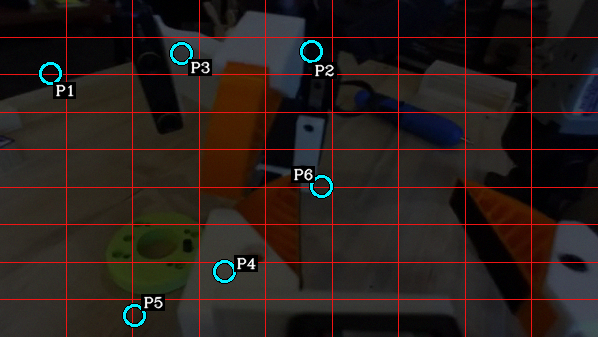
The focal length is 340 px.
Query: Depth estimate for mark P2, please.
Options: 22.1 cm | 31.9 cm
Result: 22.1 cm
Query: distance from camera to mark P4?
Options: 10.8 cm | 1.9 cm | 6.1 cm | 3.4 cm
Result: 10.8 cm
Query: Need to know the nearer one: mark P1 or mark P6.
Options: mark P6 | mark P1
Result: mark P6
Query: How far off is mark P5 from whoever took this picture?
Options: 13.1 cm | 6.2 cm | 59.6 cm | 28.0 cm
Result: 28.0 cm
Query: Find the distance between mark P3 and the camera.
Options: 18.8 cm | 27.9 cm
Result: 27.9 cm
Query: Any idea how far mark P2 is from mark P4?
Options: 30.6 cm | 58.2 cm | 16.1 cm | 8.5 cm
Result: 16.1 cm
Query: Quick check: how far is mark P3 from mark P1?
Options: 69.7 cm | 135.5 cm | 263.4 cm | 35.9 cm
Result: 263.4 cm
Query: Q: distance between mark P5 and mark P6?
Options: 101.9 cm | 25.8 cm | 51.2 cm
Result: 25.8 cm
